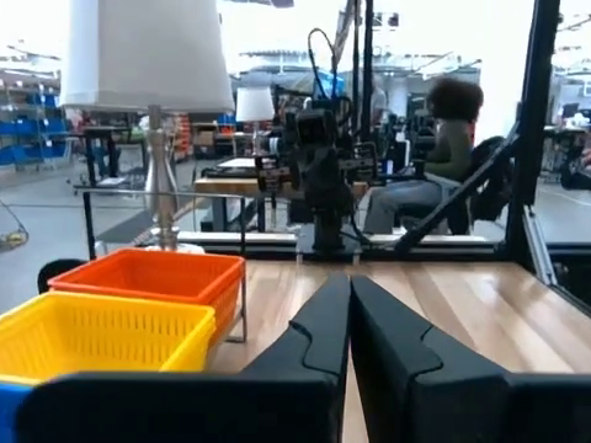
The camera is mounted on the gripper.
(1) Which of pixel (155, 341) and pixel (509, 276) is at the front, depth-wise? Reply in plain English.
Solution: Pixel (155, 341), it seems.
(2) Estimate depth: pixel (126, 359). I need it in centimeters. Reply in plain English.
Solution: Roughly 36.3 cm.
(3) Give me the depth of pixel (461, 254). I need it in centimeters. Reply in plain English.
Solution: Maybe 76.0 cm.
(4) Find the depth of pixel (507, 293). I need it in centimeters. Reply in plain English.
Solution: Pixel (507, 293) sits about 61.5 cm away.
